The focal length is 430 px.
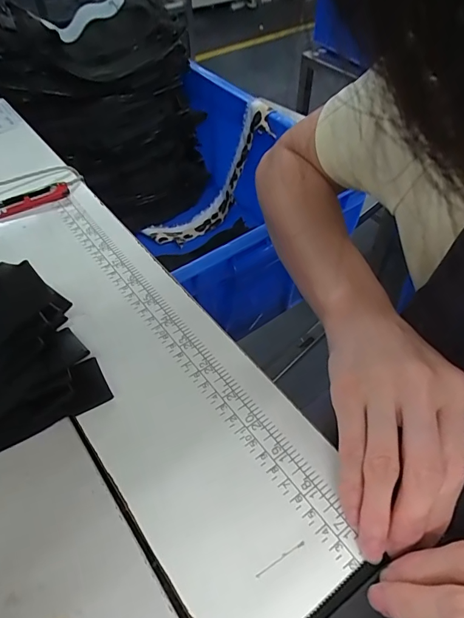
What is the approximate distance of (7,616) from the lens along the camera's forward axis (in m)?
0.20

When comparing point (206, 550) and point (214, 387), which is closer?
point (206, 550)

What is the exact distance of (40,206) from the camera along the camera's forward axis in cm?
39.2

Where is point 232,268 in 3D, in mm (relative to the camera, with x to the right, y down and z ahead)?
(1, -43, 453)

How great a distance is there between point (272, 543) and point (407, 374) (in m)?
0.11

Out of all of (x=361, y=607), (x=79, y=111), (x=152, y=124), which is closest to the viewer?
(x=361, y=607)

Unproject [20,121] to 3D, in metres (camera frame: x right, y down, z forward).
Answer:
(-0.255, -0.227, 0.514)

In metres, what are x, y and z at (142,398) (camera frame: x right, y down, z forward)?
(-0.057, 0.057, 0.269)

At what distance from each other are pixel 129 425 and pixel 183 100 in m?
0.60

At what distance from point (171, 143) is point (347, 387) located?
0.61 metres

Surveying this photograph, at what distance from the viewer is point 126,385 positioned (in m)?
0.28

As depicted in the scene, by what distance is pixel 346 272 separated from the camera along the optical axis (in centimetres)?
30.0

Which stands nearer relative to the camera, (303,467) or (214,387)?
(303,467)

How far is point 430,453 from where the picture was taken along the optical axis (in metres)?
0.20

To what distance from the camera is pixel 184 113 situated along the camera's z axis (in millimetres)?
706

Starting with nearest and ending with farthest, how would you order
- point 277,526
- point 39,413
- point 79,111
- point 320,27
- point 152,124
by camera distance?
point 277,526 < point 39,413 < point 79,111 < point 152,124 < point 320,27

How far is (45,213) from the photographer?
38.9 centimetres

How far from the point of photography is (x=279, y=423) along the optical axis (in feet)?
0.85

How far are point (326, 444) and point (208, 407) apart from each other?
7.5 centimetres

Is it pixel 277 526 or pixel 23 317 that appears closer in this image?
pixel 277 526

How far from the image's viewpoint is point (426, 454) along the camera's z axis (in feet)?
0.66

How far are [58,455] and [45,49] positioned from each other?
20.94 inches

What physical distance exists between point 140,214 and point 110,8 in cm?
30.6
